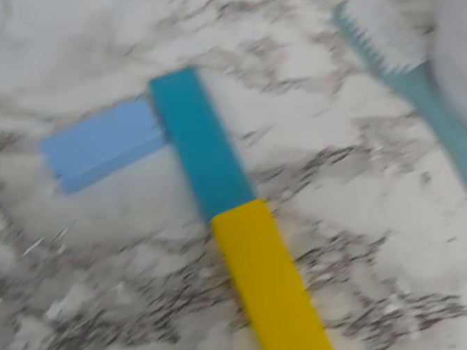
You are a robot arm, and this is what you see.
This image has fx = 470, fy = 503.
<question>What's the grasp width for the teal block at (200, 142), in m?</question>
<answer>0.029</answer>
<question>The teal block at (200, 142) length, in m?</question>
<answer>0.086</answer>
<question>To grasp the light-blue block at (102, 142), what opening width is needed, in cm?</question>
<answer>3.1</answer>
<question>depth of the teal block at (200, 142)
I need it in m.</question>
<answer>0.256</answer>
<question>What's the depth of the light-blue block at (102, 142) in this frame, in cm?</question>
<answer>25.0</answer>
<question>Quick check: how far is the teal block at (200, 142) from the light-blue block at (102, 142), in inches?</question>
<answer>2.0</answer>
